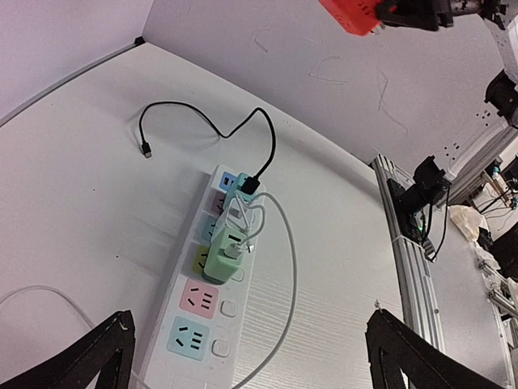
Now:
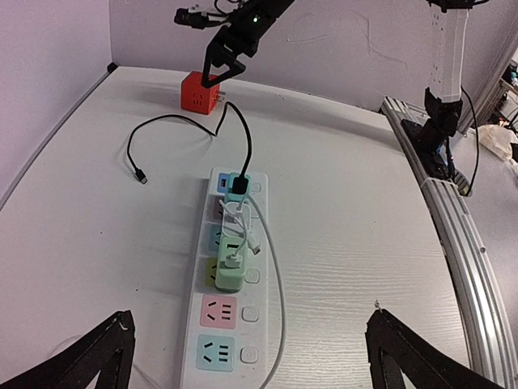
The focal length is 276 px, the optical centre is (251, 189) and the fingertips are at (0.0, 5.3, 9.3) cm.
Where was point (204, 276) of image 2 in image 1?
[192, 261]
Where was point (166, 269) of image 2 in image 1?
[150, 245]
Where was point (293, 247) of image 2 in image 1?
[274, 260]
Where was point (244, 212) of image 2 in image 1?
[248, 212]
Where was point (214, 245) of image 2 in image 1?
[207, 235]
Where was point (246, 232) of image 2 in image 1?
[248, 229]
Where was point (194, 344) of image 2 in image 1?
[169, 325]
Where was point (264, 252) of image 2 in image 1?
[252, 255]
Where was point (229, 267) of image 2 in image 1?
[228, 256]
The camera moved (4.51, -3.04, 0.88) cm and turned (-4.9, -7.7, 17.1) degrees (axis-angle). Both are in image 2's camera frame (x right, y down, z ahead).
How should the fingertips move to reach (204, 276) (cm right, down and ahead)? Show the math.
Match in image 1: (192, 261)
Lens distortion: small
Without the rotation = (192, 261) rotated by (4.9, 7.7, -17.1) degrees = (250, 244)
Disparity in x = 250 − 204 = 46 px
Pixels from centre = 250 − 251 = -1 px
Depth = (focal length × move right − pixels from centre × move ahead) / disparity = (276 × 4.51 − (-1) × 0.88) / 46 = (1244.76 − (-0.88)) / 46 = 1245.64 / 46 = 27.1 cm
Right of the camera ≈ -4.8 cm
Down from the camera ≈ 8.9 cm
Offset = (right, down, depth) − fingertips = (-4.8, 8.9, 27.1) − (0.0, 5.3, 9.3) = (-4.8, 3.6, 17.8) cm
Between the fingers? no
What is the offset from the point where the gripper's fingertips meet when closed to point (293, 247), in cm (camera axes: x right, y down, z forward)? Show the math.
Match in image 1: (274, 260)
Lens distortion: small
Without the rotation = (274, 260) rotated by (4.9, 7.7, -17.1) degrees = (327, 222)
Disparity in x = 327 − 293 = 34 px
Pixels from centre = 327 − 251 = 76 px
Depth = (focal length × move right − pixels from centre × move ahead) / disparity = (276 × 4.51 − 76 × 0.88) / 34 = (1244.76 − 66.88) / 34 = 1177.88 / 34 = 34.6 cm
Right of the camera ≈ 5.4 cm
Down from the camera ≈ 7.4 cm
Offset = (right, down, depth) − fingertips = (5.4, 7.4, 34.6) − (0.0, 5.3, 9.3) = (5.4, 2.1, 25.3) cm
Between the fingers? no
